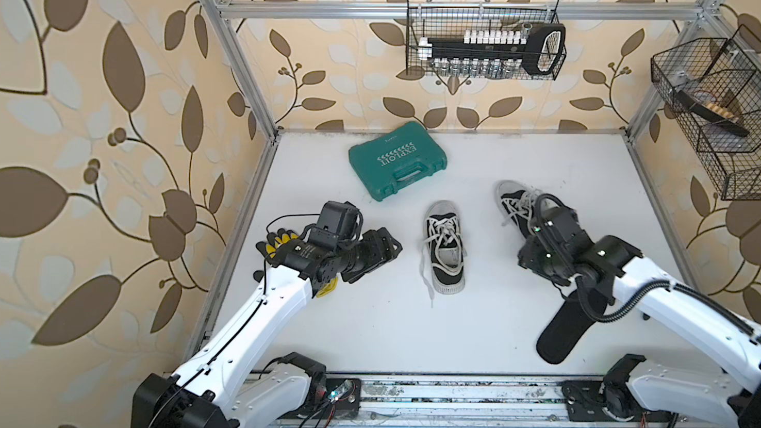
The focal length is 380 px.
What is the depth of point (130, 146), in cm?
70.1
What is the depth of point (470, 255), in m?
0.959
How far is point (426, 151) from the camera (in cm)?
112.8
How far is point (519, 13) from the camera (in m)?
0.923
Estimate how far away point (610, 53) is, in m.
1.050
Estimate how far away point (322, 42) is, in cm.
101.4
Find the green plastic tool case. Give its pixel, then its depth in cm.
(392, 160), 108.9 cm
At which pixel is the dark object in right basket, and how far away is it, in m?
(681, 99), 0.783 m
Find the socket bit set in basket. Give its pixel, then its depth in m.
(539, 48), 0.850 m
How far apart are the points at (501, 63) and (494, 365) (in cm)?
66.6
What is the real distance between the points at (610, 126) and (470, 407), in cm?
94.8
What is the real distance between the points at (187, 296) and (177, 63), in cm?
51.6
